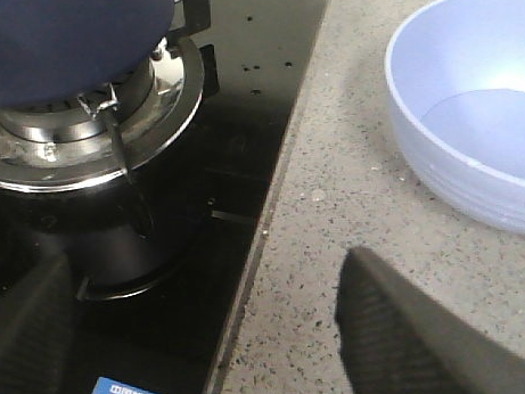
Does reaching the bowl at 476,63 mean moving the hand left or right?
right

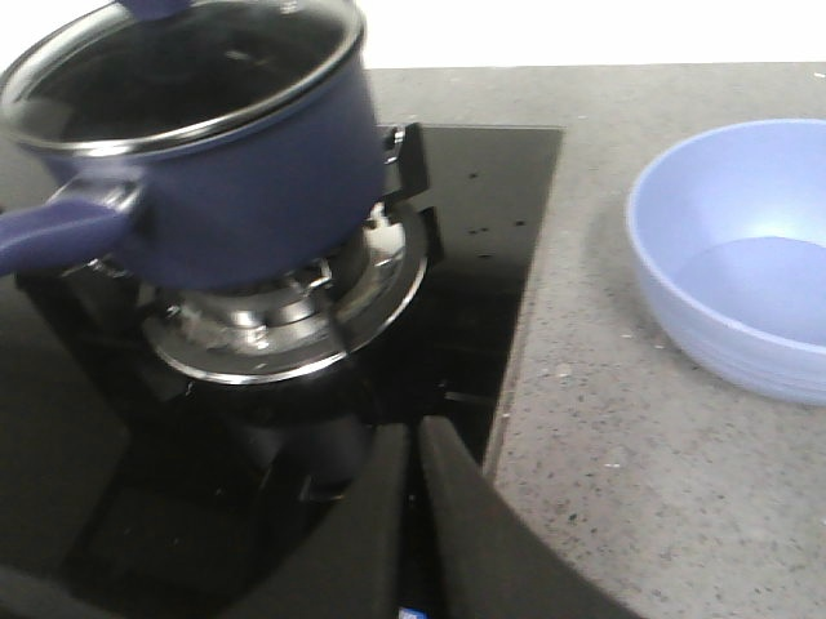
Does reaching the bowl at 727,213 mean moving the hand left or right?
right

